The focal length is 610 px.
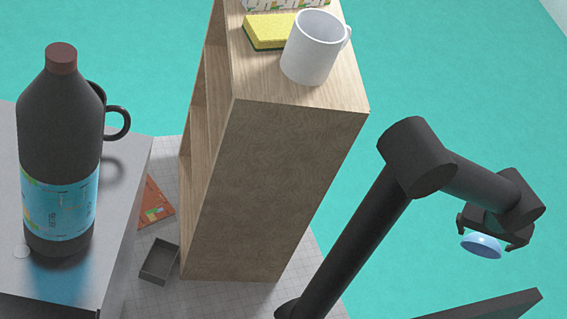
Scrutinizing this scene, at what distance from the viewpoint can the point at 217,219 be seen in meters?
1.26

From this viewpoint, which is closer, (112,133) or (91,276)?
(91,276)

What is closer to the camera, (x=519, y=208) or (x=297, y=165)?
(x=519, y=208)

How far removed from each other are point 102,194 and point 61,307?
0.17 metres

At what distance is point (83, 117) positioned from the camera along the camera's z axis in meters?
0.63

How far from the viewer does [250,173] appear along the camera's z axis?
1.15 meters

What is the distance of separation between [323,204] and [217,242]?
60.15 inches

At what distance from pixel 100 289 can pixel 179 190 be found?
31.56 inches

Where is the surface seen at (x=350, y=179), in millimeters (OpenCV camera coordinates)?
(322, 96, 2965)

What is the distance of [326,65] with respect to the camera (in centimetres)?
103.8

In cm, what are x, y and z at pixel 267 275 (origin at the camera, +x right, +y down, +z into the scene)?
(-3.9, 27.7, 146.7)

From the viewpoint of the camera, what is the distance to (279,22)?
3.655ft

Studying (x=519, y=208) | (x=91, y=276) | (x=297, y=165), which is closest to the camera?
(x=91, y=276)

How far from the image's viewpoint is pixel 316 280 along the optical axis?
1132mm

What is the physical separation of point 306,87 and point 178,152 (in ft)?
2.24

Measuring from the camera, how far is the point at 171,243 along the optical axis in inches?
57.13

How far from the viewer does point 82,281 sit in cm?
78.1

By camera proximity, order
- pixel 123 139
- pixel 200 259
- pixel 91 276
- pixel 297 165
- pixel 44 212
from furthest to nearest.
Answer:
pixel 200 259
pixel 297 165
pixel 123 139
pixel 91 276
pixel 44 212

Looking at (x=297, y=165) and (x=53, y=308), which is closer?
(x=53, y=308)

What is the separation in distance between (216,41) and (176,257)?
50.8cm

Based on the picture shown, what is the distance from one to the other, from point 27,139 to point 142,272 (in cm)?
80.4

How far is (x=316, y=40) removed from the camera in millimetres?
991

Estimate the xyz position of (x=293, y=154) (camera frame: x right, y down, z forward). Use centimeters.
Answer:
(1.8, -0.9, 112.3)
